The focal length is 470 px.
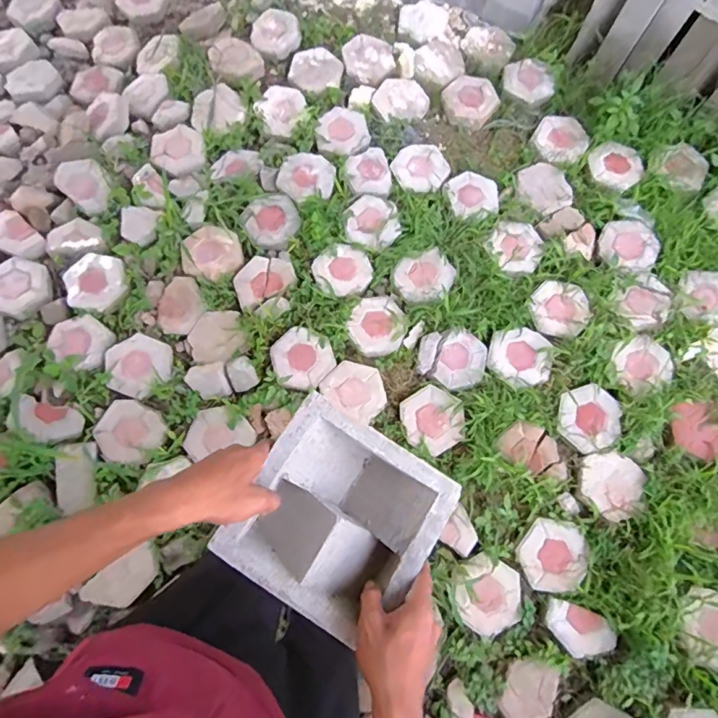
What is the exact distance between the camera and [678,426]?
4.609ft

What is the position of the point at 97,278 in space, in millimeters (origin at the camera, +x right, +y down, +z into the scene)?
(-884, -272, 1574)

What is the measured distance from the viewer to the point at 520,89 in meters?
1.756

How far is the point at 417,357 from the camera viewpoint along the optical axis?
153.2cm

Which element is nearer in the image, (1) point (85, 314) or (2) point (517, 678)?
(2) point (517, 678)

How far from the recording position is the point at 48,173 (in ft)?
5.530

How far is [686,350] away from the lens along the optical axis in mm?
1459

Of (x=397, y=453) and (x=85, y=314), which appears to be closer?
(x=397, y=453)

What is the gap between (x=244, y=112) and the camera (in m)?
1.740

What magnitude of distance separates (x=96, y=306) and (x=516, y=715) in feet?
5.700

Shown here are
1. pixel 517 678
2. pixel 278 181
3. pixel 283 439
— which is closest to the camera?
pixel 283 439

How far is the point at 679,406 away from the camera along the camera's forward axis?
4.607 ft

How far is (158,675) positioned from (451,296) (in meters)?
1.313

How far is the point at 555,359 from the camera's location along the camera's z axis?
146.7 cm

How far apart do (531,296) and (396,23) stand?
1302 millimetres

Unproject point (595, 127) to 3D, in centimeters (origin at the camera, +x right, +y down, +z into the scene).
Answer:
(85.3, -83.3, 167.7)

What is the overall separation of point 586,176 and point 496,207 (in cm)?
35.6

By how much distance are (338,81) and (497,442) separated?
147.2 cm

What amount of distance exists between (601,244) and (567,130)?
1.519ft

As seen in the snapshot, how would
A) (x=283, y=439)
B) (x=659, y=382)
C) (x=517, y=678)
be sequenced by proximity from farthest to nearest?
1. (x=659, y=382)
2. (x=517, y=678)
3. (x=283, y=439)

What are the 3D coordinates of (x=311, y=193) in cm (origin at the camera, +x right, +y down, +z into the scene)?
(-17.0, -59.6, 168.0)

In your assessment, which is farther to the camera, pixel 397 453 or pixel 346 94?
pixel 346 94

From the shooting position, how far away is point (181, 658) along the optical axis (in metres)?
0.465
